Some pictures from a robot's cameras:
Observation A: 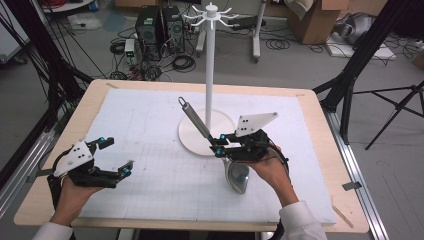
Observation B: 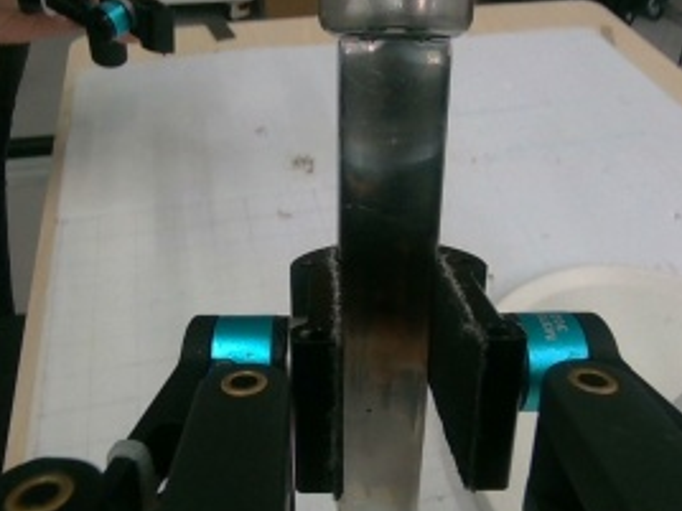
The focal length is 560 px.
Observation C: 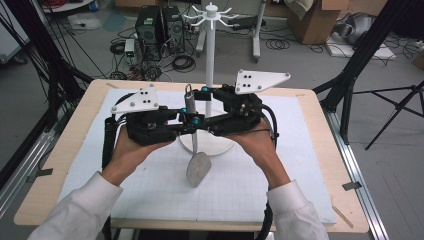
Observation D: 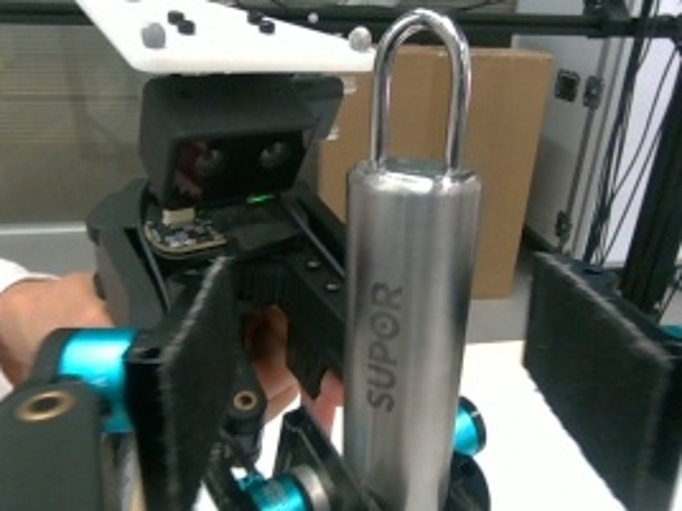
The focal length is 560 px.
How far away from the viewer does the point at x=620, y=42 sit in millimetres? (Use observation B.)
598 millimeters

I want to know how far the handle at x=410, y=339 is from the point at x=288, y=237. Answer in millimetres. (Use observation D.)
87 millimeters

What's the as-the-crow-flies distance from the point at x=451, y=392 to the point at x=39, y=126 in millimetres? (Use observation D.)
2703 millimeters

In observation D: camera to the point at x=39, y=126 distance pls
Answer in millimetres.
2374 millimeters

